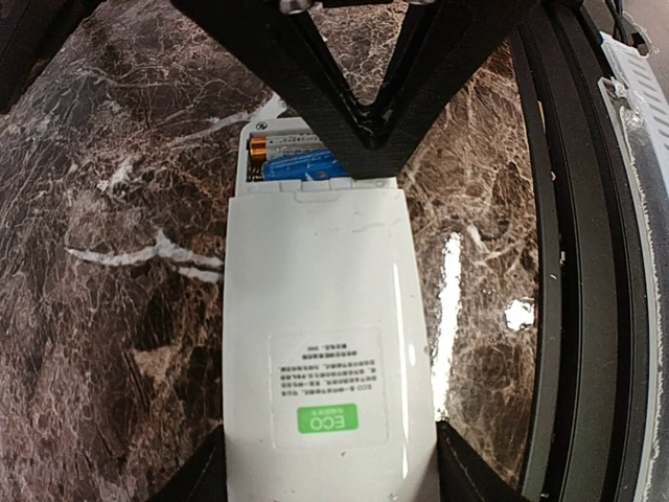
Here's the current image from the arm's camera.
| greater camera distance (the point at (x=408, y=377), the point at (x=275, y=176)) | point at (x=275, y=176) |
| depth at the point at (x=58, y=325) (cm) | 10.9 |
| lens-to-point at (x=130, y=218) distance (cm) | 12.4 |
| farther-by the point at (x=81, y=101) vs the point at (x=14, y=203) (cm) | 2.1 |
| the point at (x=279, y=306) range from camera (cm) | 9.3 |
